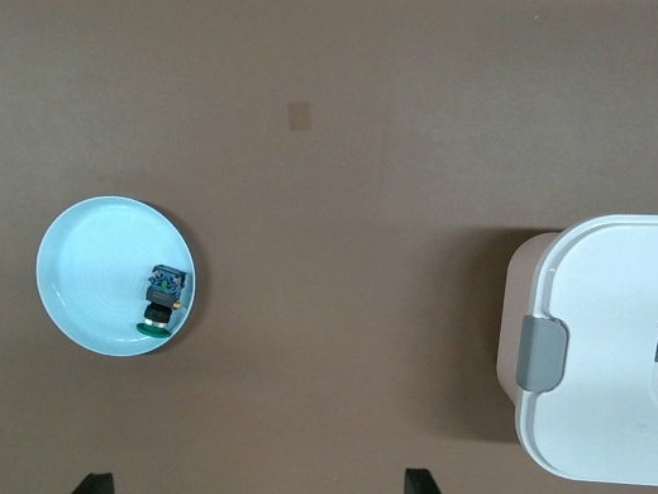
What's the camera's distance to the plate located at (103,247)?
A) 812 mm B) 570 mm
B

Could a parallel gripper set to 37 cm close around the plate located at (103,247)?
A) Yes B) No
A

